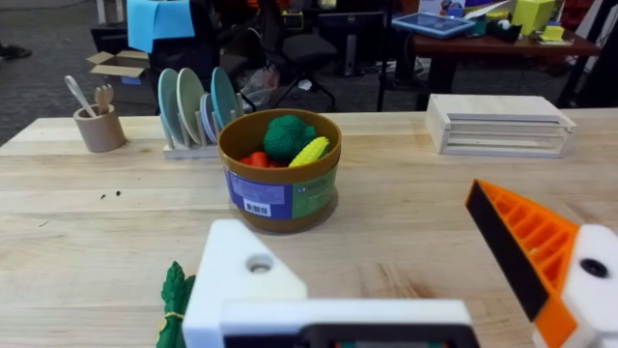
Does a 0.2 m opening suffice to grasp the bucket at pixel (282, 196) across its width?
yes
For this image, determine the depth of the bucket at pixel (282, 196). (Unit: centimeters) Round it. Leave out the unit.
37
